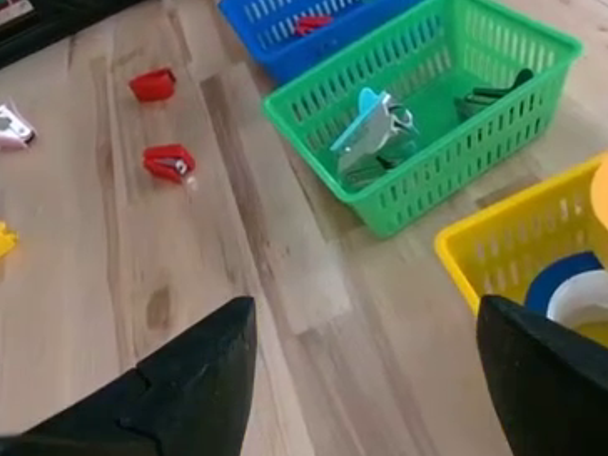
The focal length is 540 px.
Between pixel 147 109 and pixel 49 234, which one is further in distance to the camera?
pixel 147 109

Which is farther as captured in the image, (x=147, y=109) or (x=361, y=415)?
(x=147, y=109)

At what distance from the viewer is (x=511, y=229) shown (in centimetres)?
24.0

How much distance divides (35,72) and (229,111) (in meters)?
0.298

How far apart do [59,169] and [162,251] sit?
0.169 metres

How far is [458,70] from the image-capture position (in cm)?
37.2

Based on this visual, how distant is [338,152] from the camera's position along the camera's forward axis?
35.6 cm

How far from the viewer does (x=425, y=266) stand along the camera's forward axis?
29.3cm

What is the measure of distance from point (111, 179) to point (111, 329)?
144 millimetres

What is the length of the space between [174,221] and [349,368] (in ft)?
0.575

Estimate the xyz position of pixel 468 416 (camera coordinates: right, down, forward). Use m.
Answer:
(0.073, 0.084, 0.239)

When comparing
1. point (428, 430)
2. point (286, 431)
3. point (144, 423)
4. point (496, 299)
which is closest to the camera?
point (144, 423)

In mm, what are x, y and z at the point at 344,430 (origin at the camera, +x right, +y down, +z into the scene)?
(19, 95, 254)

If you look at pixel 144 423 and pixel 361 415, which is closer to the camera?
pixel 144 423

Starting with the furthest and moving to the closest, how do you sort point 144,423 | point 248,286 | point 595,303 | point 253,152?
point 253,152 > point 248,286 > point 595,303 > point 144,423

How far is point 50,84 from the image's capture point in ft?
1.889

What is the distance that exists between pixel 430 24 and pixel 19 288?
339 mm

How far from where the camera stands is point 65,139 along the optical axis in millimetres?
497

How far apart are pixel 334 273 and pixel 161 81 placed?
0.882 feet

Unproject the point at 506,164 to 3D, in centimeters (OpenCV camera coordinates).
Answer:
(12.0, -3.8, 31.6)

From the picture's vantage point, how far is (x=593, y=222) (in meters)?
0.197

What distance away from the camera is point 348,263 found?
0.311 meters

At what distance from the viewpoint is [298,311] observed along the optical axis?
0.303m
